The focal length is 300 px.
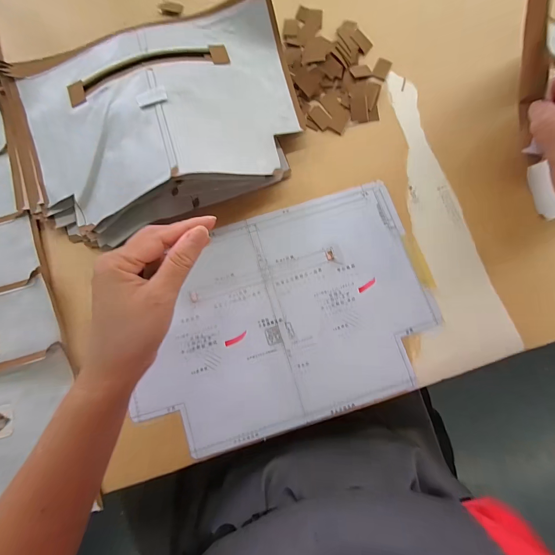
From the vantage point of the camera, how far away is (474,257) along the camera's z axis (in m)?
0.369

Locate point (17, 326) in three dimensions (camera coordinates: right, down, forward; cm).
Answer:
(-30.6, 5.7, 34.1)

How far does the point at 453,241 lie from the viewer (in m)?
0.370

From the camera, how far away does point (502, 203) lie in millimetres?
374

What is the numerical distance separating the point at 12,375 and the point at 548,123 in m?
0.579

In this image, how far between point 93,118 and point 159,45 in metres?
0.122

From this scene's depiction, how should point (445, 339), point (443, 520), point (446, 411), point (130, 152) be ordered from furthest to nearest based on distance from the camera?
point (446, 411) → point (445, 339) → point (130, 152) → point (443, 520)

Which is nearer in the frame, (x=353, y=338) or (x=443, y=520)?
(x=443, y=520)

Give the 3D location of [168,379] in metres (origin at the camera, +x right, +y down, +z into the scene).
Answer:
(-0.127, 0.118, 0.345)

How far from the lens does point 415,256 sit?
371 mm

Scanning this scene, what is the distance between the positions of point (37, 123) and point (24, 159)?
0.155ft

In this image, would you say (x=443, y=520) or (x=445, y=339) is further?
(x=445, y=339)

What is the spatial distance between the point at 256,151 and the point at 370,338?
0.261 metres

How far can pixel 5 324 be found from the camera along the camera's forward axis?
339mm

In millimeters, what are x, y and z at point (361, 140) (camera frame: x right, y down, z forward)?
(111, -183, 391)

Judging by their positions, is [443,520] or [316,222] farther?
[316,222]

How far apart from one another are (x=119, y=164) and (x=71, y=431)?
263mm

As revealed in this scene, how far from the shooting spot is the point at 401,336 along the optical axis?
0.357 meters

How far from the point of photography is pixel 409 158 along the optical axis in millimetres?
387

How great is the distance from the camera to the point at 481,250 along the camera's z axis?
0.401 m

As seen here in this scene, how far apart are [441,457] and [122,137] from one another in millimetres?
579

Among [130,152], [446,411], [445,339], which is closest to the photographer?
[130,152]

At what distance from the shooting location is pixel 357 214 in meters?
0.377
